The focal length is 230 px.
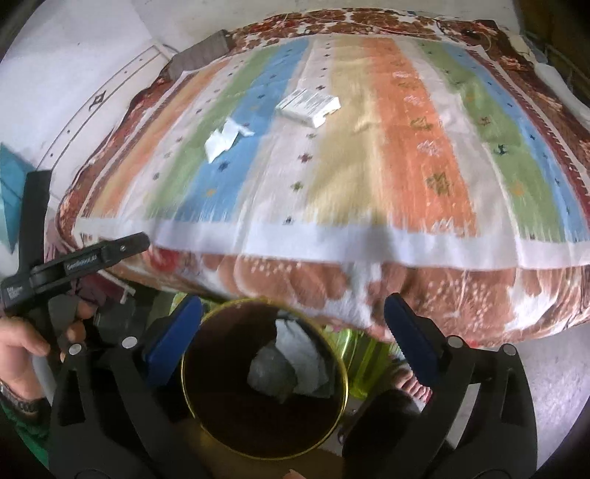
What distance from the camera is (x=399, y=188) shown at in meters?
0.258

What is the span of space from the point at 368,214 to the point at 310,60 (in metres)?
0.556

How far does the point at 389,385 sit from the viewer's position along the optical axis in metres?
0.354

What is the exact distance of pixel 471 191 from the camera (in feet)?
0.750

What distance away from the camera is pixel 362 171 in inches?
11.00

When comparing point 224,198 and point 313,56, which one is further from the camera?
point 313,56

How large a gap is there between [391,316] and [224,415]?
354 millimetres

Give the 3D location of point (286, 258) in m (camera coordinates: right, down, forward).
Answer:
(-0.007, 0.028, 0.259)

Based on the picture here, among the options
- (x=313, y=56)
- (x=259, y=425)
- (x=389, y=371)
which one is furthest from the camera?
(x=313, y=56)

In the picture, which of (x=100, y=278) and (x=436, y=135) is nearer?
(x=436, y=135)

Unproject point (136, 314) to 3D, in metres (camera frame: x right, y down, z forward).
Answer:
(-0.712, 0.371, 0.801)

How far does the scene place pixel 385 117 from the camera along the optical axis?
0.331 meters

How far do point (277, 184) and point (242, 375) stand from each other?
381 millimetres

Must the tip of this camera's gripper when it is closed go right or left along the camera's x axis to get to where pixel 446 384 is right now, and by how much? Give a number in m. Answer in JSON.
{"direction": "right", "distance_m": 0.046}

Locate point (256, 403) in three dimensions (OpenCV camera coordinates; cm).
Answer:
(-7.2, 33.3, 34.8)

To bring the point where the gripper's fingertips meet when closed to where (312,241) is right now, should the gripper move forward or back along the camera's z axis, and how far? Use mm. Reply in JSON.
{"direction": "forward", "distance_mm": 126}

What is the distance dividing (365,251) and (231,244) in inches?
6.53

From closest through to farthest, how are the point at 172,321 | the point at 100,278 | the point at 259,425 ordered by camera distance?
the point at 172,321 → the point at 259,425 → the point at 100,278

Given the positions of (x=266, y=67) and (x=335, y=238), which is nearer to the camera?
(x=335, y=238)

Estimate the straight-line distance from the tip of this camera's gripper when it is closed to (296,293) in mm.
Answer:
142

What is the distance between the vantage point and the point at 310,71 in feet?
1.565

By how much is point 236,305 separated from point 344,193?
0.212 m

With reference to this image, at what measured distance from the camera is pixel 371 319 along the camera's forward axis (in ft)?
0.845

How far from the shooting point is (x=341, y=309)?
25.9cm

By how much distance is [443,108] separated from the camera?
31.2 centimetres

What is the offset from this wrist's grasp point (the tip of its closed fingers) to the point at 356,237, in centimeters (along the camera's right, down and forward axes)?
(6.8, -3.2, 11.2)

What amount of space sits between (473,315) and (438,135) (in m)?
0.276
